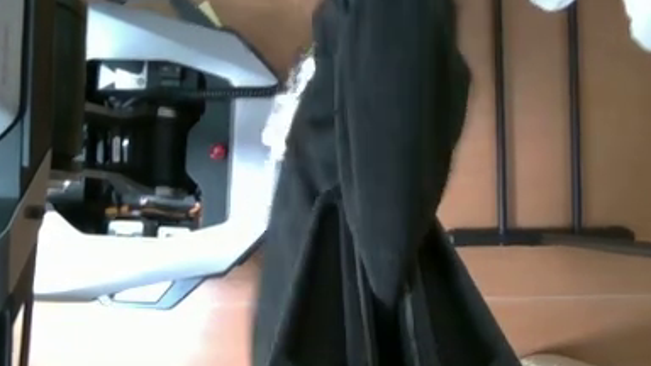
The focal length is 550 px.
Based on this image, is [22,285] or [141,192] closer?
[22,285]

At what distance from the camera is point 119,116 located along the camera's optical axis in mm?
974

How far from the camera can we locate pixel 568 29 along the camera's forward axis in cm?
115.9

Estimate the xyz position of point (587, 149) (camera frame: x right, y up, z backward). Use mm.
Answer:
(555, 69, -1151)

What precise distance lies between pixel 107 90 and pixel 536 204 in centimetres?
90.3

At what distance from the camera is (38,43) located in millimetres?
409

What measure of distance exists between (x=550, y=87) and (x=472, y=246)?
0.37 metres

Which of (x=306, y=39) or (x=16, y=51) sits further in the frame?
(x=306, y=39)

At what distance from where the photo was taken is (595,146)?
1.15 m

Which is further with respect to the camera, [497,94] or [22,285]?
[497,94]

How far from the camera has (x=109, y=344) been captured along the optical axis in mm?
1219

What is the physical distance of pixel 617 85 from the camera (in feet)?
3.78

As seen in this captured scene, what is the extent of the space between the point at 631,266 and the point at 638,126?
11.81 inches

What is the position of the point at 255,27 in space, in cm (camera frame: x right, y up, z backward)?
(-15.3, 33.9, -122.5)

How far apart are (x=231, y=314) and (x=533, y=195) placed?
71.0cm

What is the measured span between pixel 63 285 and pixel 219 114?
1.428 feet

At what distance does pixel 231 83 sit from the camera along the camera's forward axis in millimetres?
988

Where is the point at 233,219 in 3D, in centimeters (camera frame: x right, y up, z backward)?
(-16.6, -6.7, -98.7)

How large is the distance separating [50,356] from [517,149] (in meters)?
1.14

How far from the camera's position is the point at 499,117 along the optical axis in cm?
116.7

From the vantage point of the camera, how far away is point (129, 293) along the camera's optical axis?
3.438 feet
